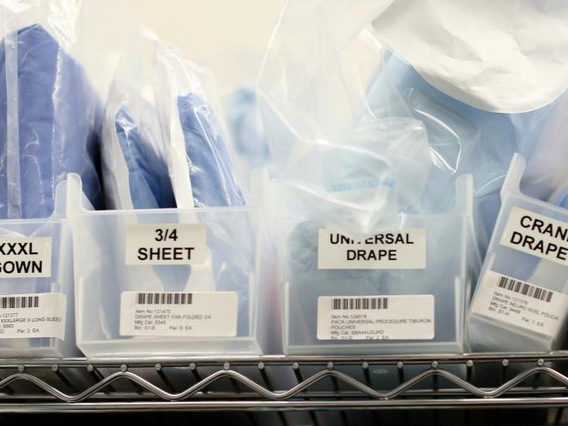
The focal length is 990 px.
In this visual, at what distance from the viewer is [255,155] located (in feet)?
4.22

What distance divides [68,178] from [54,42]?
17 cm

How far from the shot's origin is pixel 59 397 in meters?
0.95

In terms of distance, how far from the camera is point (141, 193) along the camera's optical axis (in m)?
1.02

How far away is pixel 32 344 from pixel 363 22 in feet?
1.43

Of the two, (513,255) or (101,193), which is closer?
(513,255)

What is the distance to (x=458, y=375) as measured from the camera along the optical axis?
0.97m

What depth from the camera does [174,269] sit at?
0.93 m

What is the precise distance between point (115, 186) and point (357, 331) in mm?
311

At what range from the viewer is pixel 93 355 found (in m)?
0.93

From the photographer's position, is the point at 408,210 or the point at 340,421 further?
the point at 340,421

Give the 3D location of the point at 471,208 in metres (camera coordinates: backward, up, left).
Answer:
(-0.92, 0.00, -0.17)

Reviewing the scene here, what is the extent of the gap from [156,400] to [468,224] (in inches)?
13.4

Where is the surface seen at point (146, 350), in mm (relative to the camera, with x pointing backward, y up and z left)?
(-919, -127, 127)

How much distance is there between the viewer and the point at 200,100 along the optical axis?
1.05m

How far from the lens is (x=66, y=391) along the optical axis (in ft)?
3.40

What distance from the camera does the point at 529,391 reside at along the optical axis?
91 cm

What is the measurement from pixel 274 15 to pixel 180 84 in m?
0.60

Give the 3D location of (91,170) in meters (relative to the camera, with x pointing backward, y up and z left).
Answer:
(-1.06, 0.04, 0.20)

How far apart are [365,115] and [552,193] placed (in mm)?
233
